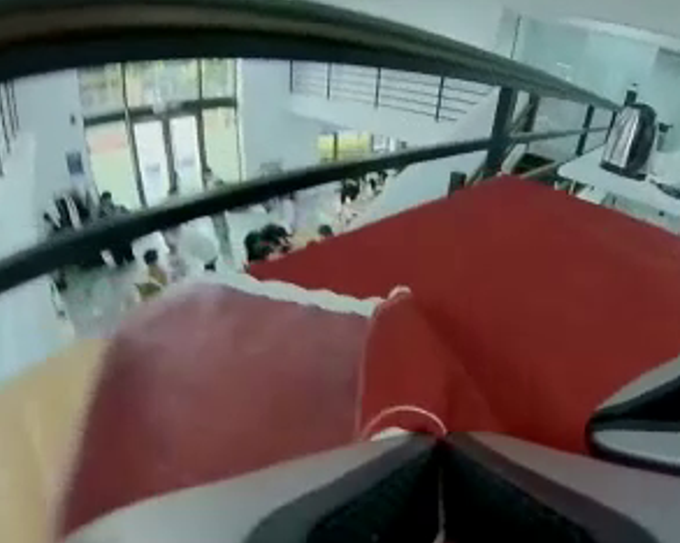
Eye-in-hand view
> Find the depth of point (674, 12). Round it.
251 cm.
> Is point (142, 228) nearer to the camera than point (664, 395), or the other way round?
Point (664, 395).
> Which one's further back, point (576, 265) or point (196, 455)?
Point (576, 265).
